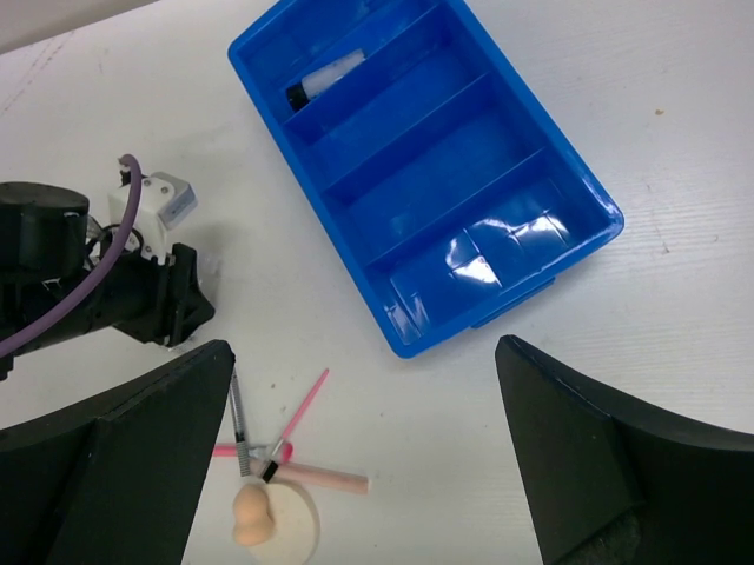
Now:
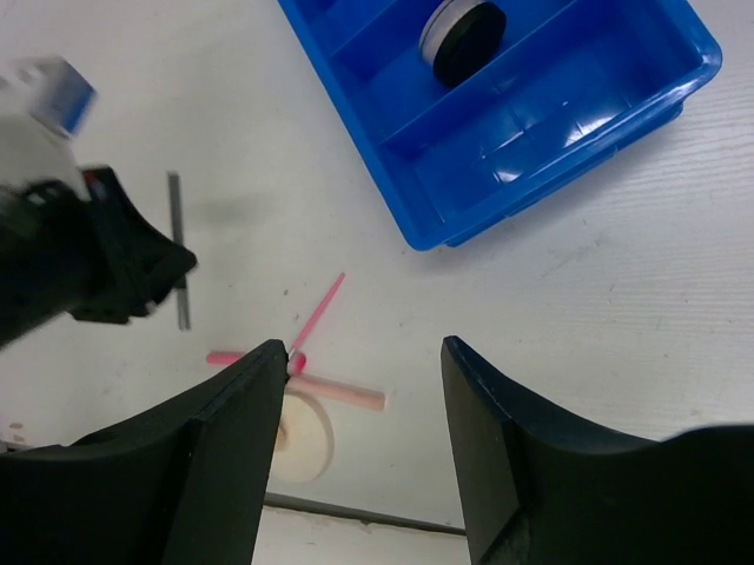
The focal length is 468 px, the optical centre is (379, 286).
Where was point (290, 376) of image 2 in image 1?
[277, 463]
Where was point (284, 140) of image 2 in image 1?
[272, 250]
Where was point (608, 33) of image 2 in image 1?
[542, 181]
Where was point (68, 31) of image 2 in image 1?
[62, 141]
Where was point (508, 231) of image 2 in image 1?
[471, 333]
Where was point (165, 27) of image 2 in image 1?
[160, 145]
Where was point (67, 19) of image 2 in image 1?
[62, 131]
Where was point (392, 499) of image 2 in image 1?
out of view
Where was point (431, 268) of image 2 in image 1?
[407, 364]
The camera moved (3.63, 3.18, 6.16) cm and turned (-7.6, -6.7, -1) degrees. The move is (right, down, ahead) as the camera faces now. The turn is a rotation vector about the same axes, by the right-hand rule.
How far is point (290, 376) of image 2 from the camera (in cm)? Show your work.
Same point in image 1: (277, 463)
Lens distortion: small
With the camera's turn undone = (277, 463) rotated by (7.6, 6.7, 1) degrees = (334, 391)
Parallax in x = 334 - 290 = 44 px
Pixels from centre = 334 - 379 = -45 px
Depth = (focal length * move right - pixels from centre * move ahead) / parallax = (468 * 3.63 - (-45) * 6.16) / 44 = (1698.84 - (-277.2)) / 44 = 1976.04 / 44 = 44.9 cm
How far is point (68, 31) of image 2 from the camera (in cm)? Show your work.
Same point in image 1: (62, 141)
Lens distortion: small
With the camera's turn undone = (62, 141) rotated by (7.6, 6.7, 1) degrees = (126, 77)
Parallax in x = 126 - 68 = 58 px
Pixels from centre = 126 - 379 = -253 px
Depth = (focal length * move right - pixels from centre * move ahead) / parallax = (468 * 3.63 - (-253) * 6.16) / 58 = (1698.84 - (-1558.48)) / 58 = 3257.32 / 58 = 56.2 cm
